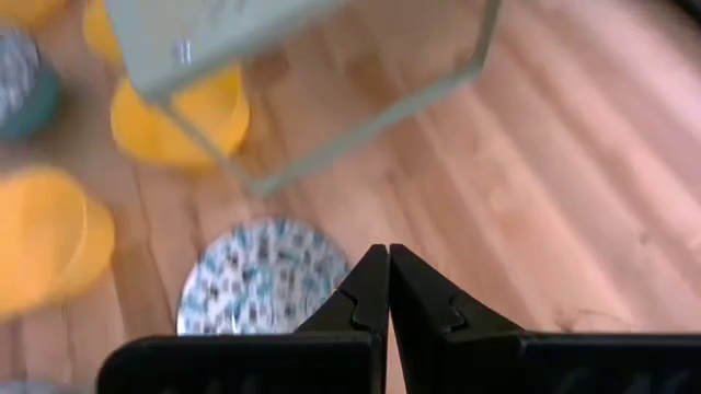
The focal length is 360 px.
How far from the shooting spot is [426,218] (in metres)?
0.283

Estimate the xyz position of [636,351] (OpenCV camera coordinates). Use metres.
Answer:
(0.028, 0.016, 0.036)

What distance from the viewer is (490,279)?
261mm

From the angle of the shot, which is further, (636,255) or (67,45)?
(67,45)

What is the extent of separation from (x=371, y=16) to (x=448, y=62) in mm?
94

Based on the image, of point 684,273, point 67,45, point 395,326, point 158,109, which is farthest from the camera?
point 67,45

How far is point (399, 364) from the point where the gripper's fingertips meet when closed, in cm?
17.6

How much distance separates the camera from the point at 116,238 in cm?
31.8

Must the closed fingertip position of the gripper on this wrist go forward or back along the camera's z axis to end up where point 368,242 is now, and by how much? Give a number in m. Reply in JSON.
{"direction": "forward", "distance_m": 0.174}

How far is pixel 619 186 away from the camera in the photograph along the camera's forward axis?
0.267 meters

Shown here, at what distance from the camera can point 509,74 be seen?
0.310m

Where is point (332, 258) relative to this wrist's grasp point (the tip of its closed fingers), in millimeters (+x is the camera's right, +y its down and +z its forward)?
(-31, 29, 173)

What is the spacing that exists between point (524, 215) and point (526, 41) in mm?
162

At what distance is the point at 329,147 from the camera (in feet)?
1.031

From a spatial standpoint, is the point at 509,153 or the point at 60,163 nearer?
the point at 509,153

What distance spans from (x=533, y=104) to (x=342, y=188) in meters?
0.176

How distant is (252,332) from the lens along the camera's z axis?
0.895 ft

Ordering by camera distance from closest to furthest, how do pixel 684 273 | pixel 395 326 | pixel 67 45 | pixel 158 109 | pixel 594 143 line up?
pixel 395 326 < pixel 158 109 < pixel 684 273 < pixel 594 143 < pixel 67 45

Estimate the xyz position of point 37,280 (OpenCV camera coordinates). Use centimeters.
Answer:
(-28.5, 7.3, 31.4)

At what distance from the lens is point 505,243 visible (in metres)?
0.268

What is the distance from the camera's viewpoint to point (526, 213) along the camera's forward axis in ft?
0.894

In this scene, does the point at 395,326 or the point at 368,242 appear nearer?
the point at 395,326

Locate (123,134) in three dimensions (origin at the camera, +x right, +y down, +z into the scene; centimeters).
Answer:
(-20.2, -5.5, 30.4)

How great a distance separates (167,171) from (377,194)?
7.83 inches

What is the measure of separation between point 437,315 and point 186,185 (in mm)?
312

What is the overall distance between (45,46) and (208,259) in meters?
0.352

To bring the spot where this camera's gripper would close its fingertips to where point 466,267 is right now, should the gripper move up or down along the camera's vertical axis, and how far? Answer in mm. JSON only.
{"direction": "down", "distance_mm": 33}
